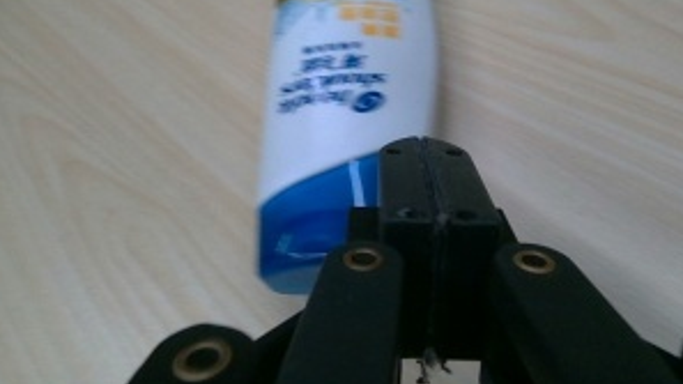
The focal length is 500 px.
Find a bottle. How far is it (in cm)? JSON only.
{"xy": [355, 44], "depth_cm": 15.8}
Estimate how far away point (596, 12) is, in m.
0.193
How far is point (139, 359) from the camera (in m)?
0.157
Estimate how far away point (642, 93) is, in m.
0.170
